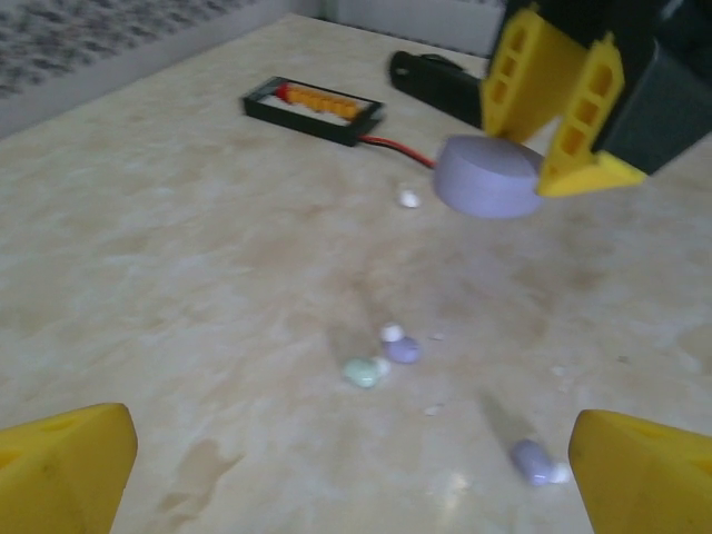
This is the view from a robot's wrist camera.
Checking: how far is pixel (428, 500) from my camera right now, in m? 0.214m, roughly.
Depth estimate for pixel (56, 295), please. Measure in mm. 307mm from the camera.
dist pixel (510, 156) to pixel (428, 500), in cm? That's roughly 16.8cm.
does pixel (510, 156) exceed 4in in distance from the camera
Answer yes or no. Yes.
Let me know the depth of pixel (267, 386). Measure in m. I'd say 0.257m.
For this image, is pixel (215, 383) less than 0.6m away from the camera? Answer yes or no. Yes.
